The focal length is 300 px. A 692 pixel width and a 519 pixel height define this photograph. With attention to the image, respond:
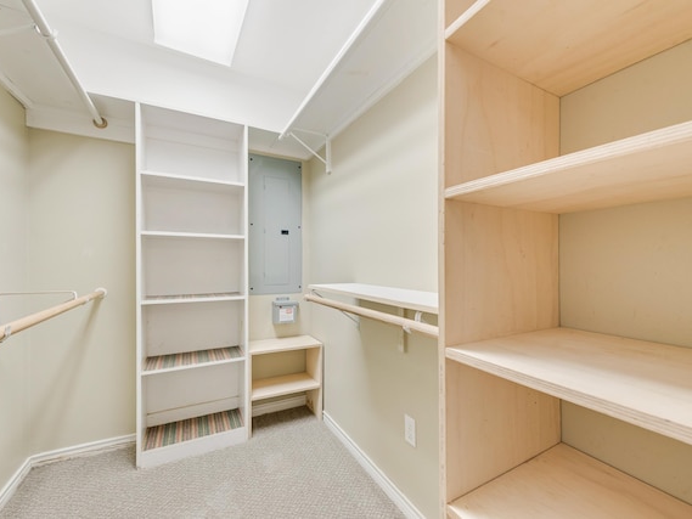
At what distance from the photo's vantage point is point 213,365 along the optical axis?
2258mm

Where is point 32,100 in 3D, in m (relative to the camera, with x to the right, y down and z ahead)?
(-1.82, -0.93, 1.87)

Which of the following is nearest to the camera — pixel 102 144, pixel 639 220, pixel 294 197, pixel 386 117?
pixel 639 220

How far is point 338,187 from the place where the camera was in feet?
7.38

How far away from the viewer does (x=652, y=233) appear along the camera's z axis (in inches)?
26.1

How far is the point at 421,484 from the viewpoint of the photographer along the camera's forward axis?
1.43 metres

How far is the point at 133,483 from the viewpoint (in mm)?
1818

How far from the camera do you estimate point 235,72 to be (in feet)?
7.47

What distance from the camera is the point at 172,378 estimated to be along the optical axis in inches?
90.1

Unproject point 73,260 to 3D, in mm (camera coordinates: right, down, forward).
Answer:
(-1770, 8, 2071)

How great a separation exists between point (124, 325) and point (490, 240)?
2.44 meters

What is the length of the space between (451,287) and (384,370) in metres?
1.15

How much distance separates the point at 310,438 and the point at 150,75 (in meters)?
2.72

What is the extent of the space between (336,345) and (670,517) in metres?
1.85

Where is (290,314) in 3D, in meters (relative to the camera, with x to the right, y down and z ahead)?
(-0.46, 0.46, 2.55)

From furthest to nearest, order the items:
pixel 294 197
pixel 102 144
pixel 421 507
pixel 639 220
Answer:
pixel 294 197 > pixel 102 144 > pixel 421 507 > pixel 639 220

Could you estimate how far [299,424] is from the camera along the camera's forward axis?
7.81ft

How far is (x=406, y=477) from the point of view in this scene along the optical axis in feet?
5.01

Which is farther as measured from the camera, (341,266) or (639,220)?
(341,266)

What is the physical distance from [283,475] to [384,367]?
0.90 metres

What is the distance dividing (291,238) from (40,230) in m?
1.60

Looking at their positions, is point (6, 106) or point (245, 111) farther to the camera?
point (245, 111)

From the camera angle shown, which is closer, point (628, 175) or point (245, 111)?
point (628, 175)
